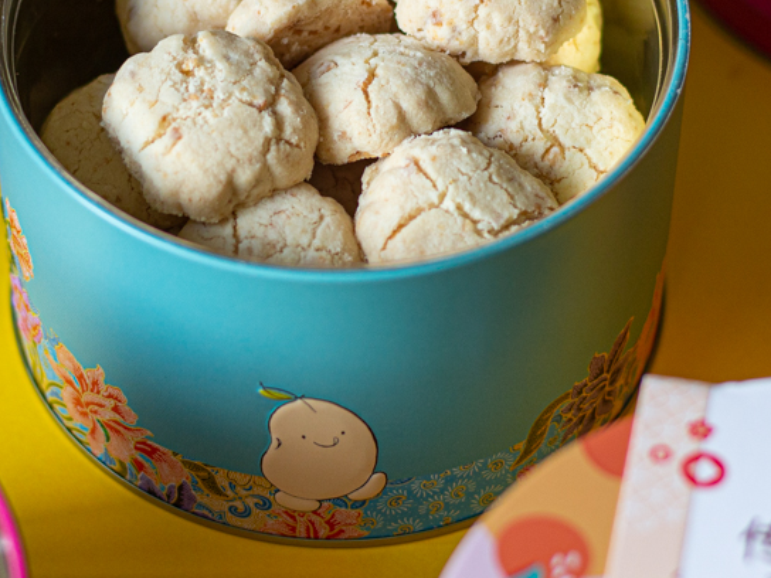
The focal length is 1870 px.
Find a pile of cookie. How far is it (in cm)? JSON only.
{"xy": [347, 80], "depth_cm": 38.9}
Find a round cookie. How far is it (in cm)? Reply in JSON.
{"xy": [210, 123], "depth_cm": 37.5}
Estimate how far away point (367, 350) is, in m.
0.356
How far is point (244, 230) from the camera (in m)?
0.378
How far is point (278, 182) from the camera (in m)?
0.379
